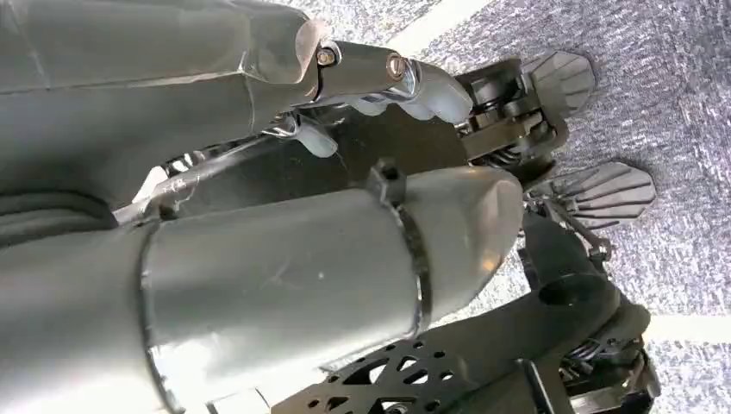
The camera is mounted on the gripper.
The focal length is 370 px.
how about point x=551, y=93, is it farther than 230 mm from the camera Yes.
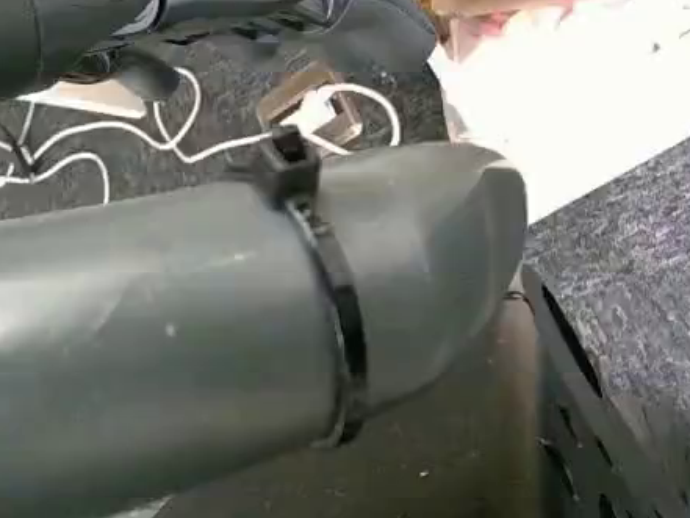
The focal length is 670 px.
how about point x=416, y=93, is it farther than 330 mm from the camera Yes.
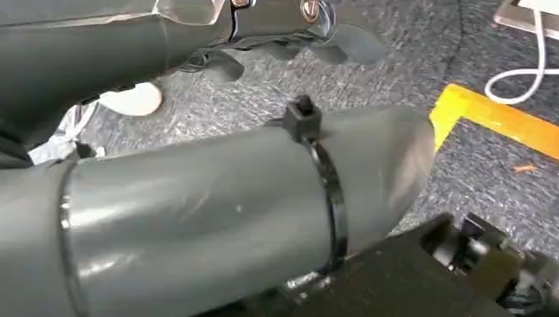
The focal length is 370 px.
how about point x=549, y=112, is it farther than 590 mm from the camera No.
